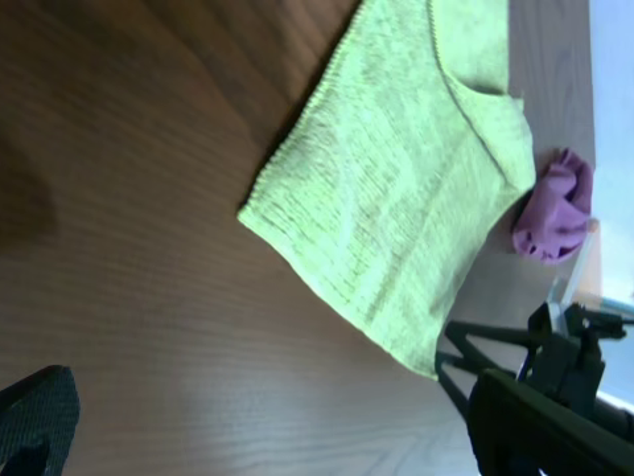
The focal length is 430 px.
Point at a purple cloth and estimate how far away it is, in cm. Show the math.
Location: (551, 226)
Edge pixels: (536, 258), (585, 162)
Size in pixels = sqrt((585 - 536)^2 + (258 - 162)^2) = 108 px
True size ≈ 13.8 cm
Depth = focal length * true size / size in pixels = 430 * 13.8 / 108 = 54.9 cm
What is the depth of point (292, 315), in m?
0.23
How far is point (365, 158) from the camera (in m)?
0.23
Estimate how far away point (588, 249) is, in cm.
113.3
